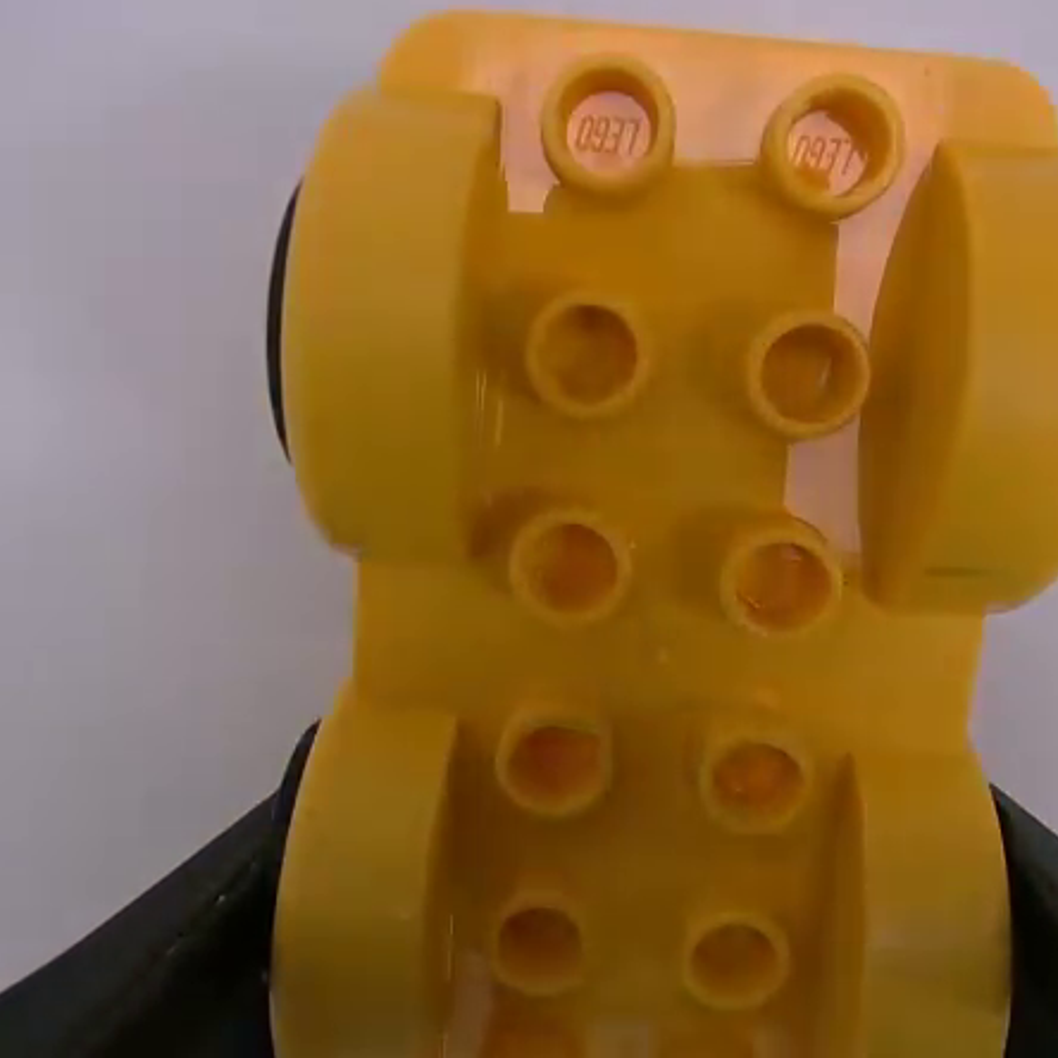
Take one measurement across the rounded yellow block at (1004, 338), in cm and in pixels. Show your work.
True span ≈ 3.3 cm
Edge pixels: (973, 611), (1026, 152)
Span in pixels = √((1026 − 973)² + (611 − 152)²) = 462 px
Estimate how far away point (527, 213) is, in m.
0.070
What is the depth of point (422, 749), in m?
0.070
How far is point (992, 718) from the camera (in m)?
0.115
